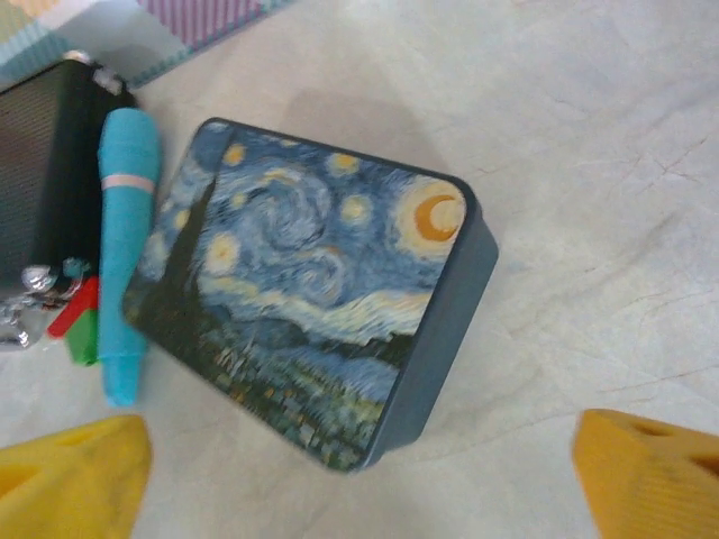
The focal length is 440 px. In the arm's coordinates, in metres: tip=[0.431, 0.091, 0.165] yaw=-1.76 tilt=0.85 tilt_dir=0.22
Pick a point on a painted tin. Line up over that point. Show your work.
Painted tin: pixel (326, 292)
Going straight down, the gripper lands at: (483, 418)
Offset right in the image ≈ -0.049 m
Offset up in the image ≈ 0.055 m
Image right, in the arm's axes = (cos(yaw), sin(yaw)) = (cos(-1.76), sin(-1.76)) = (-0.188, -0.982)
Image up, in the arm's axes = (-sin(yaw), cos(yaw)) = (0.982, -0.188)
Move = offset right * image right + offset up * image up = -0.049 * (-0.188, -0.982) + 0.055 * (0.982, -0.188) = (0.063, 0.038) m
Goal = tip + move = (0.431, 0.091) + (0.063, 0.038) = (0.494, 0.129) m
Distance to move = sqrt(0.063^2 + 0.038^2) = 0.074 m
Lined up to begin with (within 0.02 m)? 0.074 >= 0.02, so no
